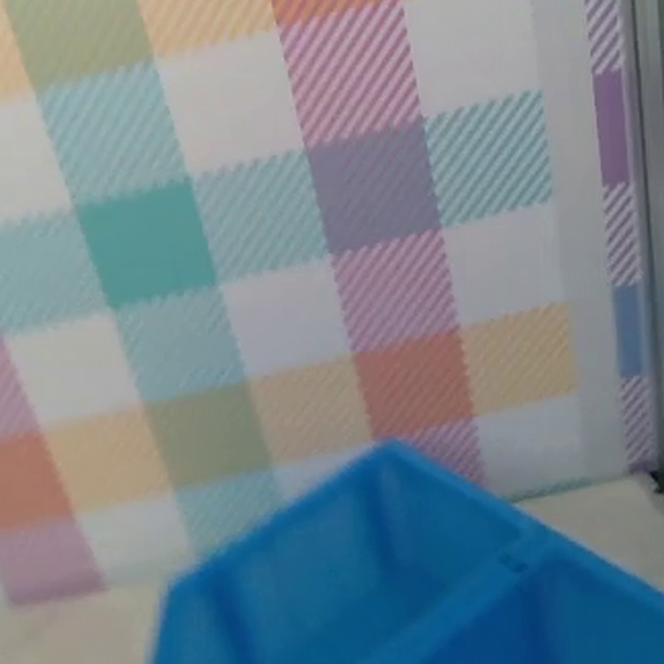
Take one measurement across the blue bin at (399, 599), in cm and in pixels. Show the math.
Physical size ≈ 28.7 cm
Opposite edges: (174, 585), (644, 585)
Size in pixels = 644 - 174 = 470 px
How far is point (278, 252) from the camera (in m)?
0.615
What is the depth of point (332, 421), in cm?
67.1
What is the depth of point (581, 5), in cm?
56.4
